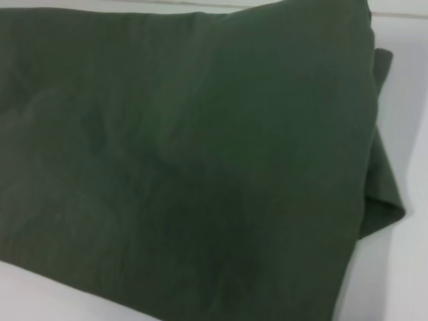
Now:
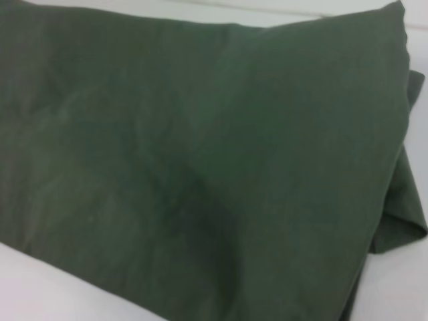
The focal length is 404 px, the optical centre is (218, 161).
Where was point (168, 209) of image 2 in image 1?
[138, 216]
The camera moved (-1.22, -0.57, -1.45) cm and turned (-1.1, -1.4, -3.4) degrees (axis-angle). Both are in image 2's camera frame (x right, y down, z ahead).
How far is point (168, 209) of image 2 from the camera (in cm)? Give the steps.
Same point in image 1: (138, 216)
Lens distortion: small
Corrected for the turn = (138, 216) rotated by (1.1, 1.4, 3.4) degrees = (146, 203)
Parallax in x = 146 - 168 = -22 px
Pixels from centre = 146 - 218 = -72 px
Depth = (focal length * move right - pixels from centre * move ahead) / parallax = (404 * (-1.22) - (-72) * (-1.45)) / (-22) = (-492.88 - 104.4) / (-22) = -597.28 / (-22) = 27.1 cm
